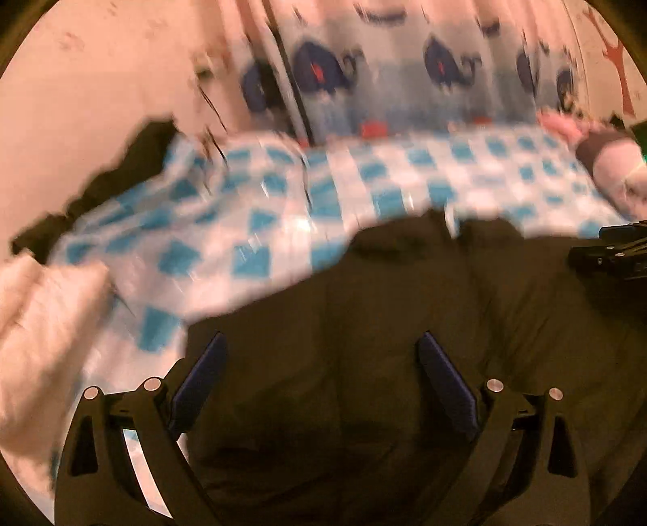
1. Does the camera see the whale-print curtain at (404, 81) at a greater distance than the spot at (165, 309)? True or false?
True
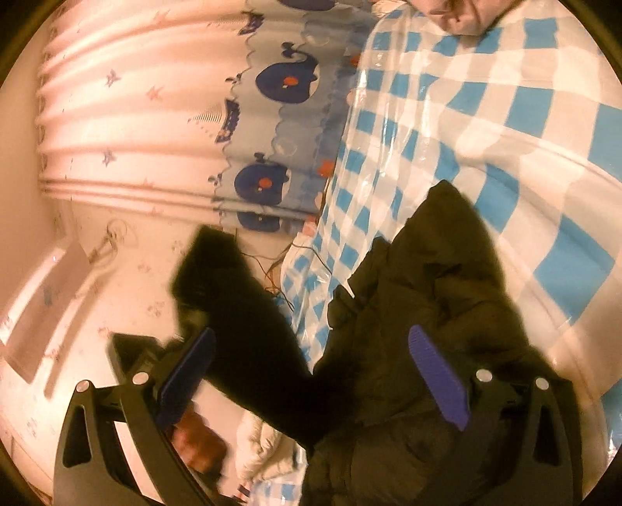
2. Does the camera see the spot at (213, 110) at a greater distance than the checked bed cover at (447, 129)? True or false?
True
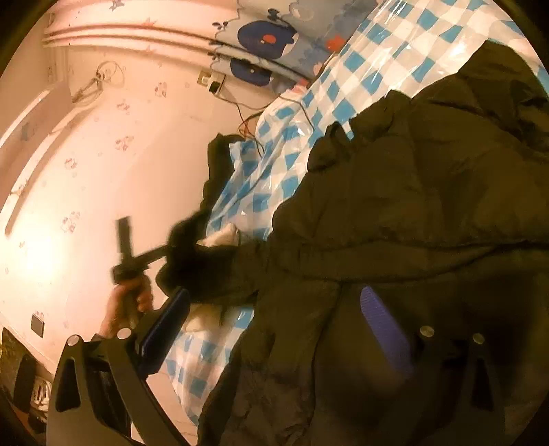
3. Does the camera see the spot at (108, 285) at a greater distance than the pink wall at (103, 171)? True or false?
False
